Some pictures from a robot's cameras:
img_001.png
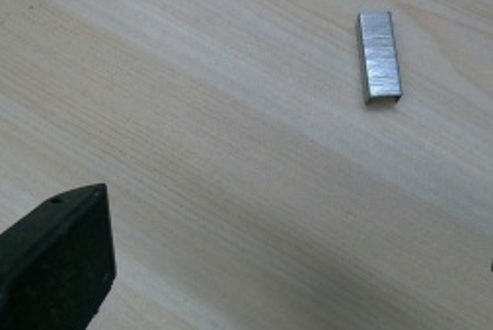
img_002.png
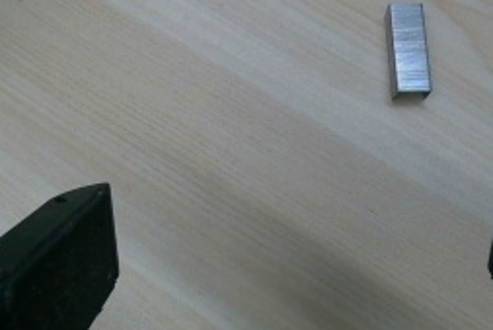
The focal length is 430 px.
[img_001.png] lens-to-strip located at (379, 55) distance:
16 cm.
